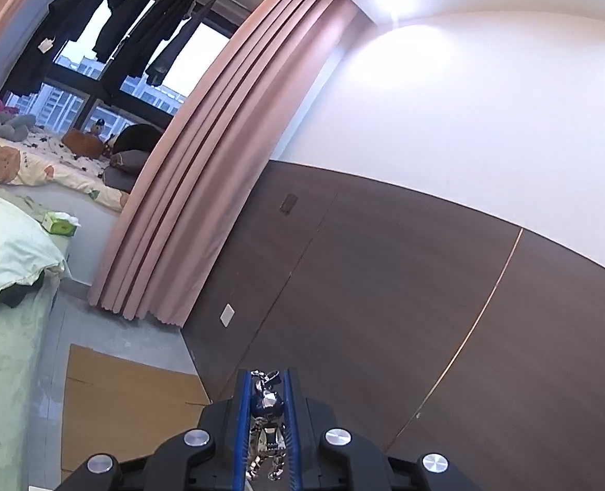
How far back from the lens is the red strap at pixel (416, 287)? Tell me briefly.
There isn't a red strap in this view.
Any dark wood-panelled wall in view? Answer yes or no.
yes
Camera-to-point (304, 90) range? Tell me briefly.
Point (304, 90) appears at a camera distance of 1.77 m.
